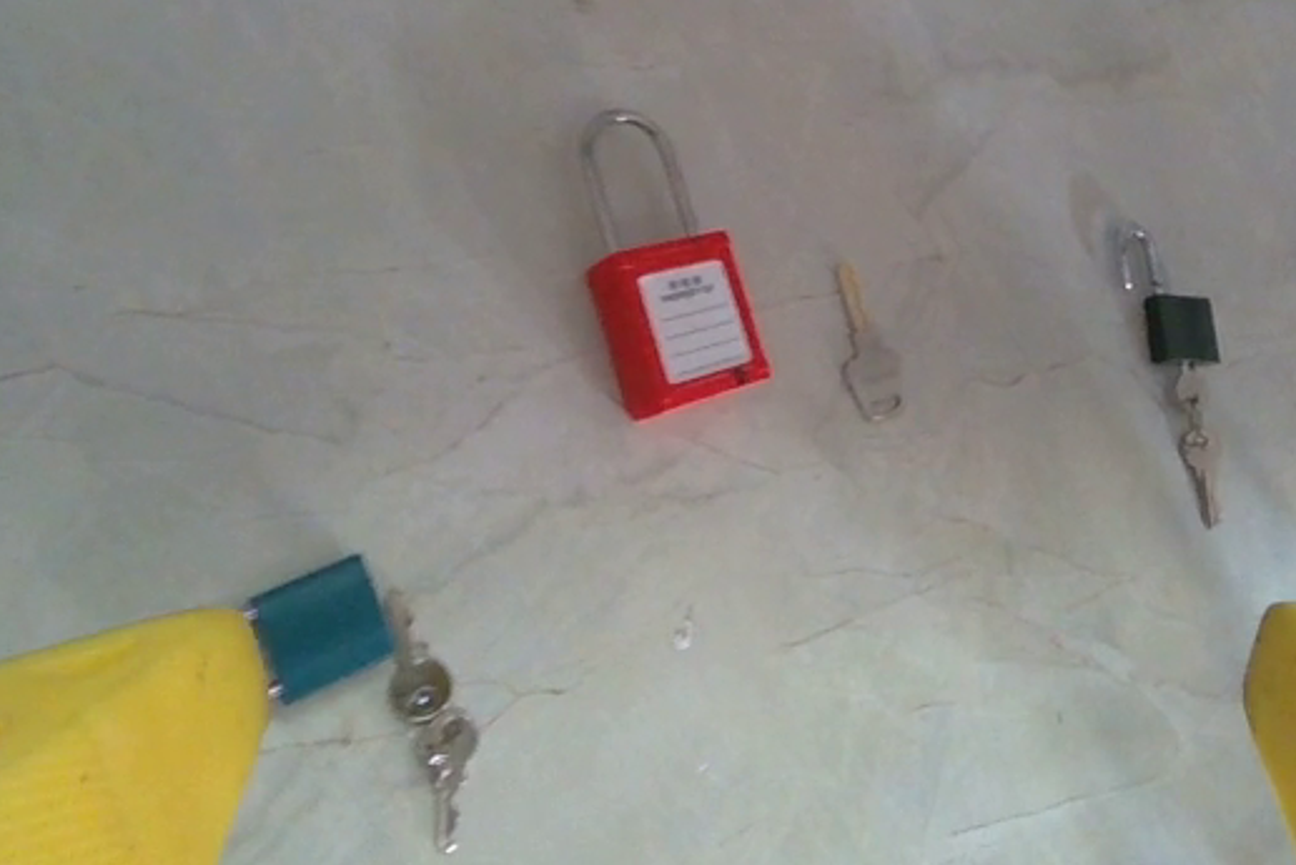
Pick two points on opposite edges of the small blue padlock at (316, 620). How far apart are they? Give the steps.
Actual span: about 2.4 cm
Edge pixels: (298, 576), (340, 678)
Span in the image = sqrt((340 - 298)^2 + (678 - 576)^2) = 110 px
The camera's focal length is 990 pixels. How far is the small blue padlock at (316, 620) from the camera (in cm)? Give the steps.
Distance from the camera = focal length * actual span / span in the image = 990 * 2.4 / 110 = 21.6 cm
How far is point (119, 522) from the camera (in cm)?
20.8
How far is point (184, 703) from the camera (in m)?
0.08
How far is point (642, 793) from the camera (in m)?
0.25
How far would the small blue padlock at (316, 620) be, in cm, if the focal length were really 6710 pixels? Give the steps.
Distance from the camera = focal length * actual span / span in the image = 6710 * 2.4 / 110 = 146.4 cm
